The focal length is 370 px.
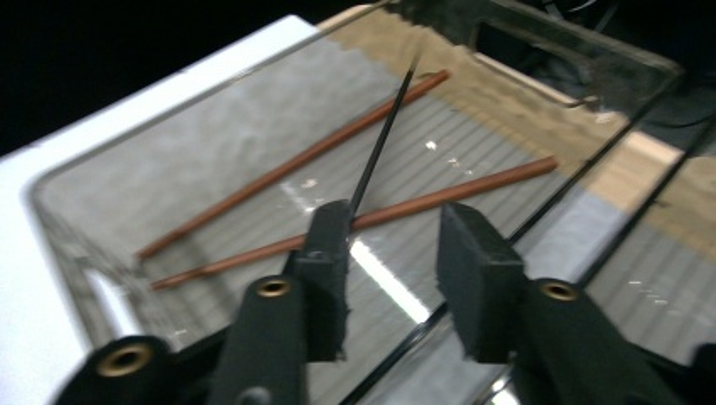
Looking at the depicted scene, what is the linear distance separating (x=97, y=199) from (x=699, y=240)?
1.034ft

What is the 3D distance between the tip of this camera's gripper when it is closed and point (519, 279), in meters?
0.048

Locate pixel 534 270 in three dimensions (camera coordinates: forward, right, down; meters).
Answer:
(0.198, 0.095, 0.037)

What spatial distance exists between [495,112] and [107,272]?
25.2cm

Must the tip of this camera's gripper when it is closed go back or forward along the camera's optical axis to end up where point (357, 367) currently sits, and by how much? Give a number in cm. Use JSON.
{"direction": "forward", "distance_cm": 6.2}

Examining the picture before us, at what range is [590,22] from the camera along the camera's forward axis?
1240 mm

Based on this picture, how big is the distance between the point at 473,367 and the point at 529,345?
0.405 feet

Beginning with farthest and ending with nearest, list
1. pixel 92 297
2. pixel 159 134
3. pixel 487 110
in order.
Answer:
pixel 487 110 → pixel 159 134 → pixel 92 297

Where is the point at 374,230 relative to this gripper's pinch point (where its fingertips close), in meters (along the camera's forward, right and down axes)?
(0.104, 0.001, 0.010)

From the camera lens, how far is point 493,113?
0.262 metres

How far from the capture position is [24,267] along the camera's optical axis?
0.724 feet

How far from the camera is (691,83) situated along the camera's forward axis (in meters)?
1.062

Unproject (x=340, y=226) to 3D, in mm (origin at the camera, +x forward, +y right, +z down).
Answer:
(86, -4, 6)

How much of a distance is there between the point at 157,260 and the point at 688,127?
4.823ft

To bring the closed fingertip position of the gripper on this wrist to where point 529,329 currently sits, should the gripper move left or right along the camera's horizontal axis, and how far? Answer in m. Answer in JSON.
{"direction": "right", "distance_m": 0.021}

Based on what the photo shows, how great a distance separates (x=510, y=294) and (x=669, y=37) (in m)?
1.493

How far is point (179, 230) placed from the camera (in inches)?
8.72

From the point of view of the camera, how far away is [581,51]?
19.9cm

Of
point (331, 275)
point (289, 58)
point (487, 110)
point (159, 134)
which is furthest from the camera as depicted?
point (487, 110)

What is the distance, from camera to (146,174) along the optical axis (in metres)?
0.189

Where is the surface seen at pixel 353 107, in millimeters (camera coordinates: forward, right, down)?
(265, -3, -69)

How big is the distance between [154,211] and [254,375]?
0.611 feet

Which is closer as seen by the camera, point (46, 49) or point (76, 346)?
point (76, 346)

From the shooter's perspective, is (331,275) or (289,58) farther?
(289,58)

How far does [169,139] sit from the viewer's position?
0.186 m

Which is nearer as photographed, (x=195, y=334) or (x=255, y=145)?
(x=195, y=334)

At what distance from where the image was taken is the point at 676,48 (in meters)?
1.100
